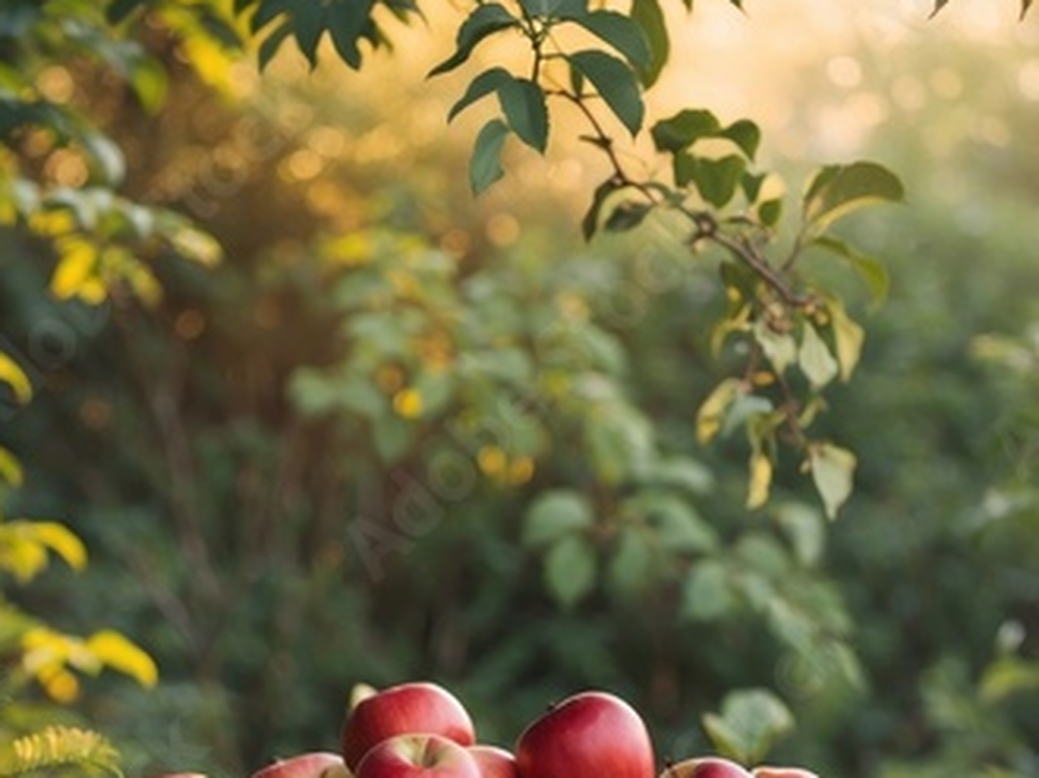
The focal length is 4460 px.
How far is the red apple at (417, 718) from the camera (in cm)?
238.2
